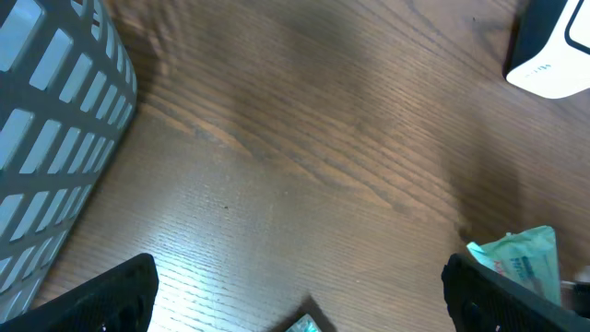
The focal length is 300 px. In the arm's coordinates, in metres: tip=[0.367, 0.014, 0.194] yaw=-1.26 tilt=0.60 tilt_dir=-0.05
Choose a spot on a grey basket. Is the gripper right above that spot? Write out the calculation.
Grey basket: pixel (68, 81)
Where the gripper would land: (246, 219)
Error right in the image ≈ -0.093 m
Error up in the image ≈ 0.074 m
Image right, in the arm's axes = (cos(yaw), sin(yaw)) = (cos(-1.26), sin(-1.26)) = (0.306, -0.952)
Image up, in the arm's axes = (-sin(yaw), cos(yaw)) = (0.952, 0.306)
Move = error right × image right + error up × image up = -0.093 × (0.306, -0.952) + 0.074 × (0.952, 0.306) = (0.042, 0.111) m
New position = tip + move = (0.367, 0.014) + (0.042, 0.111) = (0.409, 0.125) m
Distance to move = √(0.042² + 0.111²) = 0.119 m
Lined up (within 0.02 m)? 0.119 ≥ 0.02, so no
